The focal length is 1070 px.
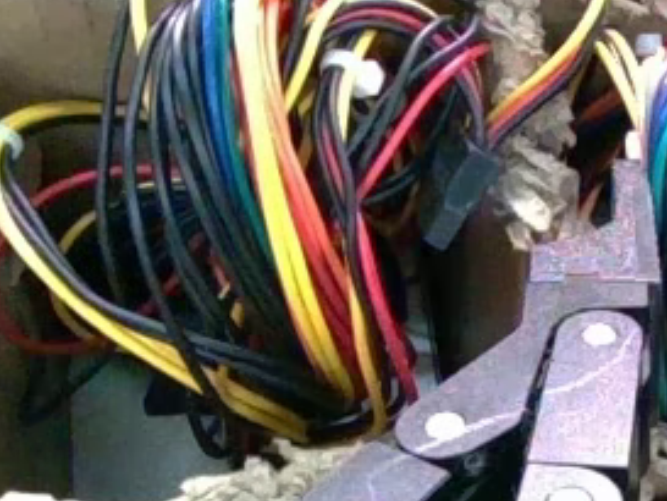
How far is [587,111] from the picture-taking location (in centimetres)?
17.4

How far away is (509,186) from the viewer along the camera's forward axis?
16.8 centimetres

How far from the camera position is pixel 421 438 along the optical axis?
0.320 feet

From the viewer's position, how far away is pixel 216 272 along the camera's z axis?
17.1cm

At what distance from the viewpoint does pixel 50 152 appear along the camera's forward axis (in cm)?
19.6

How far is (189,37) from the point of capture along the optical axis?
158 mm

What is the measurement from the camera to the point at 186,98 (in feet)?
0.52

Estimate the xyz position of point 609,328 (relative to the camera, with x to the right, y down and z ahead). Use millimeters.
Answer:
(28, 8, 108)

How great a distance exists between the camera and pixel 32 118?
192 mm

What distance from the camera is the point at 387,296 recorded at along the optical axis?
17.1 centimetres
